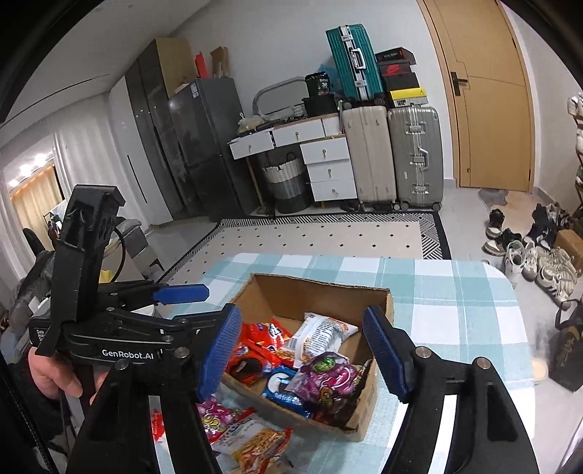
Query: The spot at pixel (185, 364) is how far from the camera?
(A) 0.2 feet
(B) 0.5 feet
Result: (A) 0.2 feet
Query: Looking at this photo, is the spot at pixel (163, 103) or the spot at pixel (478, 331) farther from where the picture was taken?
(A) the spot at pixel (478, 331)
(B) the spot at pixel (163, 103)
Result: (B) the spot at pixel (163, 103)
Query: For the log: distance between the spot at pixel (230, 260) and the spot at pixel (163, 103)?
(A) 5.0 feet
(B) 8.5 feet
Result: (B) 8.5 feet
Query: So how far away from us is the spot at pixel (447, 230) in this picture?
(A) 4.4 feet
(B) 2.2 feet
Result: (A) 4.4 feet
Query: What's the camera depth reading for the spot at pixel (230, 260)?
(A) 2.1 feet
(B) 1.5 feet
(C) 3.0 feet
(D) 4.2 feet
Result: (A) 2.1 feet
